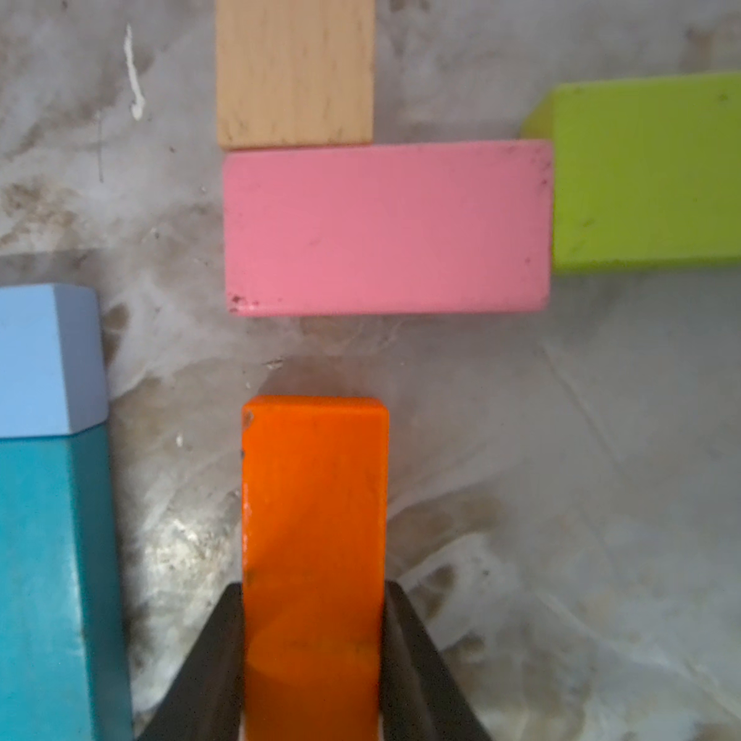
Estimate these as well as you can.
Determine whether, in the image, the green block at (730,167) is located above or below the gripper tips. The green block at (730,167) appears above the gripper tips in the image.
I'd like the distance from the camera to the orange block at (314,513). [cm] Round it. From the lens, the orange block at (314,513) is about 8 centimeters away.
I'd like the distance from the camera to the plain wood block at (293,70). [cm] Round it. From the lens, the plain wood block at (293,70) is about 8 centimeters away.
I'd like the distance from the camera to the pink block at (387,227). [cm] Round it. From the lens, the pink block at (387,227) is about 8 centimeters away.
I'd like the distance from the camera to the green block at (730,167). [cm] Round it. From the lens, the green block at (730,167) is about 7 centimeters away.
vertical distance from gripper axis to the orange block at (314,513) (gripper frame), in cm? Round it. Looking through the wrist camera, the vertical separation between the gripper's forward line and the orange block at (314,513) is 3 centimeters up.
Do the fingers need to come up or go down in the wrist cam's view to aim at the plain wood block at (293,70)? The gripper, to aim squarely at the plain wood block at (293,70), must move in the image up.
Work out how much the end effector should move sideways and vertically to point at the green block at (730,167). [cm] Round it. Centering the claw on the green block at (730,167) means moving it 7 centimeters right and 8 centimeters up.
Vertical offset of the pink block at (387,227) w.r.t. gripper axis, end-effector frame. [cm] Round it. On the wrist cam picture, the pink block at (387,227) is away from where the fingers aim, vertically, by 8 centimeters up.
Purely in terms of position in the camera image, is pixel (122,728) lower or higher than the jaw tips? In the camera image, pixel (122,728) appears lower than the jaw tips.
